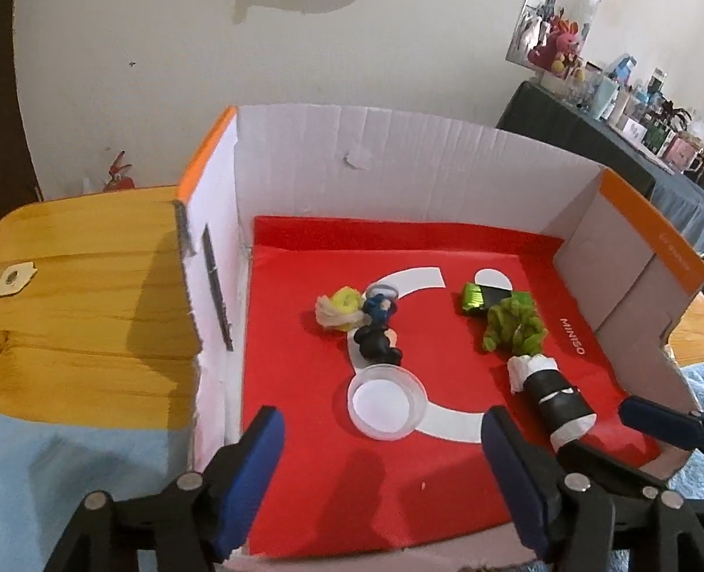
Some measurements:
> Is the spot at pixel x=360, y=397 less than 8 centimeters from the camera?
Nope
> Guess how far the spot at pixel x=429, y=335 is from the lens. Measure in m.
0.219 meters
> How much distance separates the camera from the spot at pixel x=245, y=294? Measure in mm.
223 millimeters
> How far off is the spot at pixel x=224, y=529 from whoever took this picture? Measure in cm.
6.1 centimeters
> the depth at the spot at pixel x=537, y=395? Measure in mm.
173 millimeters
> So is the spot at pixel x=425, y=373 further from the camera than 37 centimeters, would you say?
Nope
